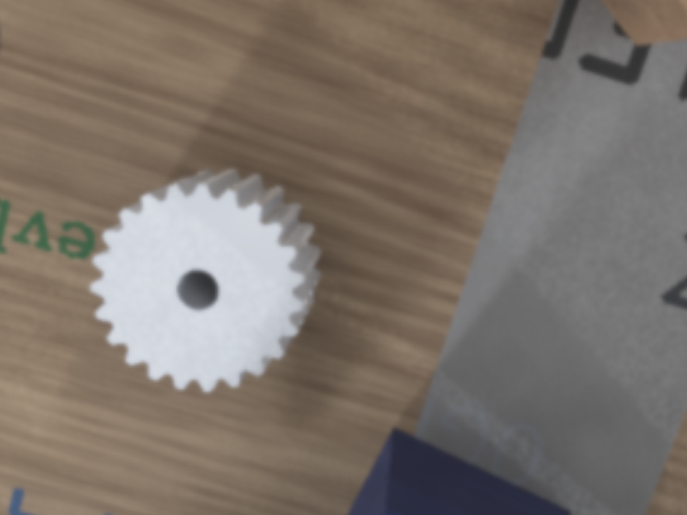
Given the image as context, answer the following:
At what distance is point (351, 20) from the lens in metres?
0.126

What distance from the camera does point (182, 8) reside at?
128mm

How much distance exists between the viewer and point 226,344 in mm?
119

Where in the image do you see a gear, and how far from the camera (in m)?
(182, 303), 0.119 m

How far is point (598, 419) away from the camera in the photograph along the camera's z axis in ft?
0.443

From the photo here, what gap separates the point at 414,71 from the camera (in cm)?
12.7

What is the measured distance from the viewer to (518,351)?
0.440ft

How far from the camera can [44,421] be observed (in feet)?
0.471
